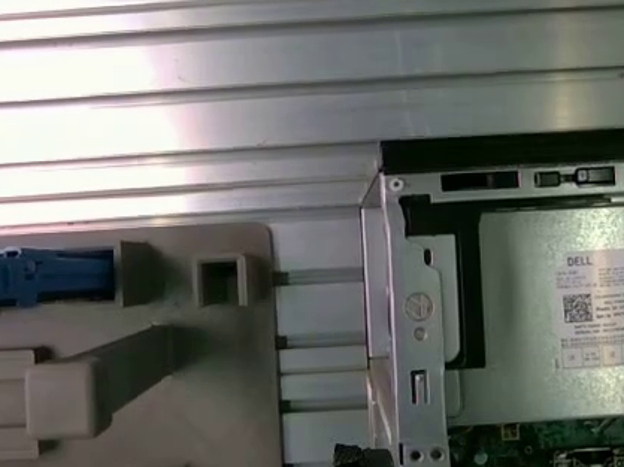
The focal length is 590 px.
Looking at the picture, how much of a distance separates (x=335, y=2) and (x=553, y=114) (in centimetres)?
15.6

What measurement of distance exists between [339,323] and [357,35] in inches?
7.20

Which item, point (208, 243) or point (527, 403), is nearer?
point (527, 403)

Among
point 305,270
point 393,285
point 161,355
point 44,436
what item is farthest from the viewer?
point 305,270

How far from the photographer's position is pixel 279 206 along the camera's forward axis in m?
0.374

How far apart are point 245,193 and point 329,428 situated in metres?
0.156

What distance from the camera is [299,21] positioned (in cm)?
37.8

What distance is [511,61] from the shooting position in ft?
1.219

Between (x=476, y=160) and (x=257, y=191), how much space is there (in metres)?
0.196

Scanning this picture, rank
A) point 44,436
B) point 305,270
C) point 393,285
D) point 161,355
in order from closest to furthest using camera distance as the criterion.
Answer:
point 393,285 < point 44,436 < point 161,355 < point 305,270

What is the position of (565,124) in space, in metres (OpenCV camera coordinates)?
(0.160, -0.069, 0.368)

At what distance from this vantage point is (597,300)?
208 millimetres

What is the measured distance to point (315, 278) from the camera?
37.1 cm

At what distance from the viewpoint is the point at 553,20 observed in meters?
0.372

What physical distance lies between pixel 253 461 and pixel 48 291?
6.68 inches

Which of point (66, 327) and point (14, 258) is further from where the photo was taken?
point (66, 327)

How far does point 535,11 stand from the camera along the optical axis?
1.222ft

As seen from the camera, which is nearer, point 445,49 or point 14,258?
point 14,258

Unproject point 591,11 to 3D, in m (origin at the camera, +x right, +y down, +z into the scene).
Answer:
(0.179, -0.142, 0.371)

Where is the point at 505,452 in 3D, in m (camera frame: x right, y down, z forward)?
(0.114, 0.129, 0.341)

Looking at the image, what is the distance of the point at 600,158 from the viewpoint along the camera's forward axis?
0.199 meters

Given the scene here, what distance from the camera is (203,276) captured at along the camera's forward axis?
0.333 metres

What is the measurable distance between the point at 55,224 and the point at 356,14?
234 millimetres
